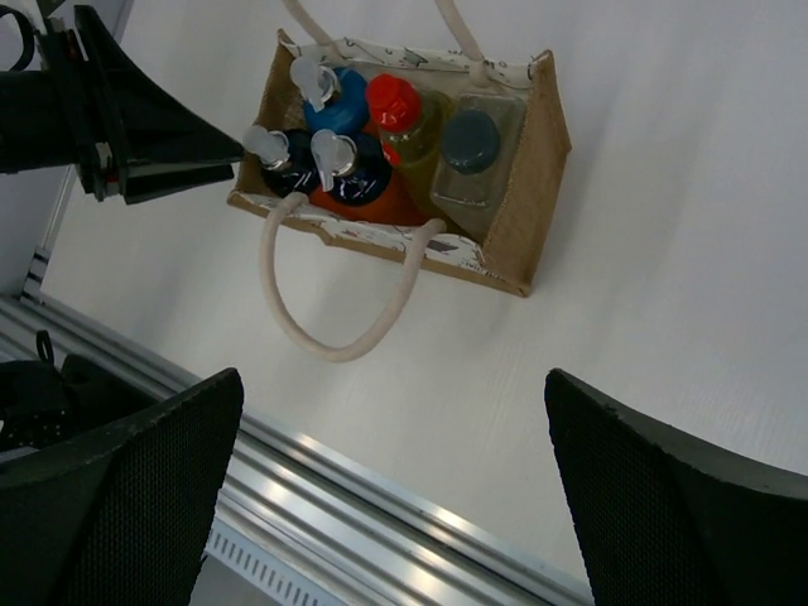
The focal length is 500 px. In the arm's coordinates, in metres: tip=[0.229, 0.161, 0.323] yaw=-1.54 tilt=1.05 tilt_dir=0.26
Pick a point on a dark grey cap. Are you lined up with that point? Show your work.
Dark grey cap: at (470, 139)
Going straight down, the gripper lands at: (522, 375)
Offset right in the picture: about -0.003 m
Offset up in the picture: about 0.135 m
Picture right, in the arm's axes = (cos(yaw), sin(yaw)) = (cos(-1.54), sin(-1.54)) = (0.031, -1.000)
Picture up, in the arm's axes = (-sin(yaw), cos(yaw)) = (1.000, 0.031)
Move = offset right * picture right + offset up * picture up = -0.003 * (0.031, -1.000) + 0.135 * (1.000, 0.031) = (0.135, 0.007) m
Target = tip + move = (0.229, 0.161) + (0.135, 0.007) = (0.364, 0.168) m
Distance to move = sqrt(0.135^2 + 0.007^2) = 0.135 m
Lined up (within 0.02 m)? 0.135 >= 0.02, so no
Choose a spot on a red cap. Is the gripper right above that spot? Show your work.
Red cap: at (394, 101)
Going straight down, the gripper lands at: (522, 375)
Offset right in the picture: about -0.042 m
Offset up in the picture: about 0.153 m
Picture right, in the arm's axes = (cos(yaw), sin(yaw)) = (cos(-1.54), sin(-1.54)) = (0.031, -1.000)
Picture up, in the arm's axes = (-sin(yaw), cos(yaw)) = (1.000, 0.031)
Move = offset right * picture right + offset up * picture up = -0.042 * (0.031, -1.000) + 0.153 * (1.000, 0.031) = (0.152, 0.047) m
Target = tip + move = (0.229, 0.161) + (0.152, 0.047) = (0.381, 0.208) m
Distance to move = sqrt(0.152^2 + 0.047^2) = 0.159 m
Lined up (within 0.02 m)? 0.159 >= 0.02, so no
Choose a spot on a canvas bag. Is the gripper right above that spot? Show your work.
Canvas bag: at (503, 264)
Going straight down, the gripper lands at: (522, 375)
Offset right in the picture: about 0.003 m
Offset up in the picture: about 0.075 m
Picture right, in the arm's axes = (cos(yaw), sin(yaw)) = (cos(-1.54), sin(-1.54)) = (0.031, -1.000)
Picture up, in the arm's axes = (-sin(yaw), cos(yaw)) = (1.000, 0.031)
Move = offset right * picture right + offset up * picture up = 0.003 * (0.031, -1.000) + 0.075 * (1.000, 0.031) = (0.075, -0.001) m
Target = tip + move = (0.229, 0.161) + (0.075, -0.001) = (0.304, 0.160) m
Distance to move = sqrt(0.075^2 + (-0.001)^2) = 0.075 m
Lined up (within 0.02 m)? 0.075 >= 0.02, so no
